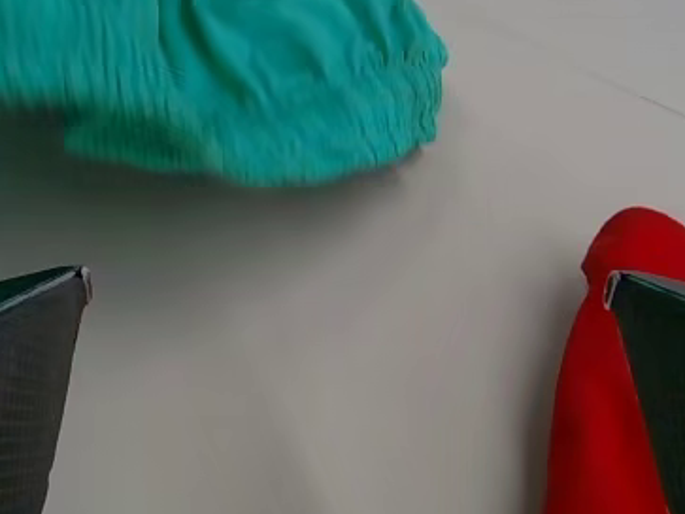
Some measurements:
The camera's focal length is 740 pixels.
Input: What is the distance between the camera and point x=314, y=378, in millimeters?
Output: about 174 mm
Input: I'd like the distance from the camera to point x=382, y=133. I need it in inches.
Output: about 8.2 in
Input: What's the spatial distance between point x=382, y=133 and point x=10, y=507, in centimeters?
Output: about 15.6 cm
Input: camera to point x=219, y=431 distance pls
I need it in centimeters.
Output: about 15.7 cm
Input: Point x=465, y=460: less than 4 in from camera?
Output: no
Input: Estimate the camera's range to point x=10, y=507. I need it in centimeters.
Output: about 7.2 cm
